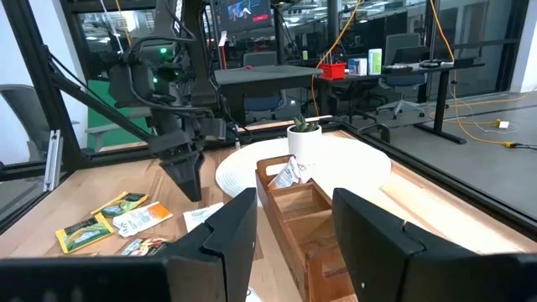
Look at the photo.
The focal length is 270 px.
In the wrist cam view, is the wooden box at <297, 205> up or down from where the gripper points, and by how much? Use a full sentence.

The up/down move of the end effector in its own frame that lines it up with the wooden box at <297, 205> is 163mm down.

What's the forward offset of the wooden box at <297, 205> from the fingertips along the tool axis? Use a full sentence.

The approach depth from the fingertips to the wooden box at <297, 205> is about 257mm.

